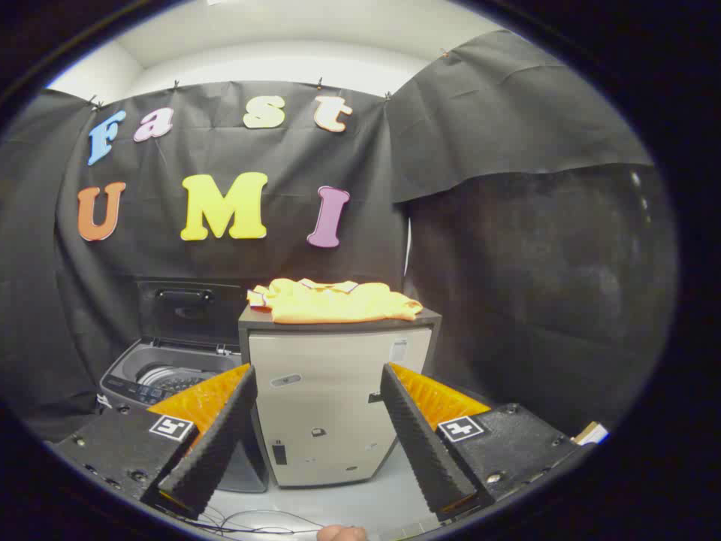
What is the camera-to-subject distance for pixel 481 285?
0.73 meters

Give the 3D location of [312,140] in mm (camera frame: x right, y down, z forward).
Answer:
(-190, -667, 913)

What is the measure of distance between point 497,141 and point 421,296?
2.482 ft

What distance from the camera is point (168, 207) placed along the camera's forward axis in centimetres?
74.0

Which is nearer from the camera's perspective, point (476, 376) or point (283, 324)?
point (283, 324)

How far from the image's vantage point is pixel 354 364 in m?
0.44

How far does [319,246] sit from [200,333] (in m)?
0.61

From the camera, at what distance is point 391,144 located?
1.03 meters

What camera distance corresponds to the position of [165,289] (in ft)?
1.76

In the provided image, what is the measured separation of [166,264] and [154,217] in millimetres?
246

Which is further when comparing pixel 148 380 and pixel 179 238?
pixel 179 238

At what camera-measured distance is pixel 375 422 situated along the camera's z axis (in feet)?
1.59

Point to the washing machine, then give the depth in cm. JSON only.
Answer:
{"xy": [167, 376], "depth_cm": 46.8}

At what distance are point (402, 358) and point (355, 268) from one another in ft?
2.06

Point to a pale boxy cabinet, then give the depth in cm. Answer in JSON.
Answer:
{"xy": [333, 406], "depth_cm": 44.3}

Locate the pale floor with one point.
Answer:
(377, 504)

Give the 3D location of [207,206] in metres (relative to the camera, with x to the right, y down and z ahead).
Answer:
(-0.602, -0.305, 0.800)

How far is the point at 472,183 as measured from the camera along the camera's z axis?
707mm

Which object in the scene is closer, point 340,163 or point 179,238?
point 179,238

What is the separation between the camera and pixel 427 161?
838 mm
